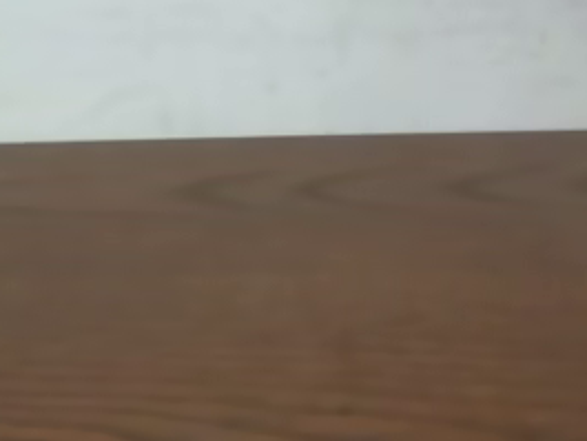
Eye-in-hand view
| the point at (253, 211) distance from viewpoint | 506 millimeters. |
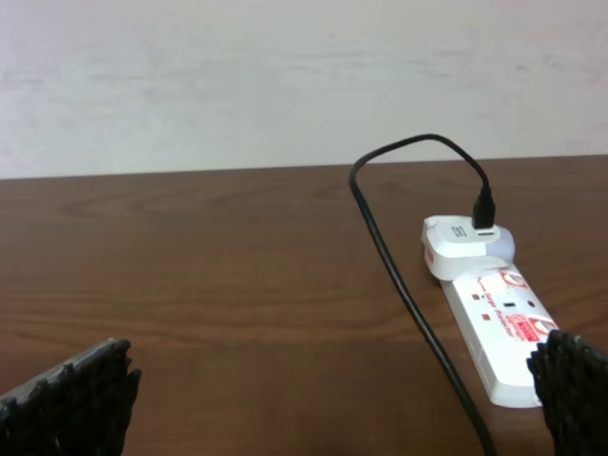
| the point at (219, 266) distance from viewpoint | 412 millimeters. |
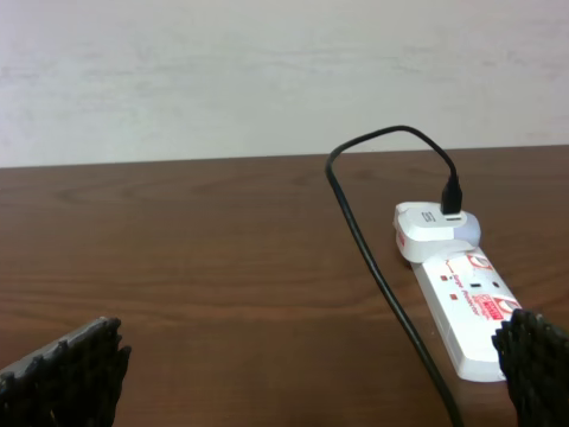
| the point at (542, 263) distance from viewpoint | 353 millimeters. |
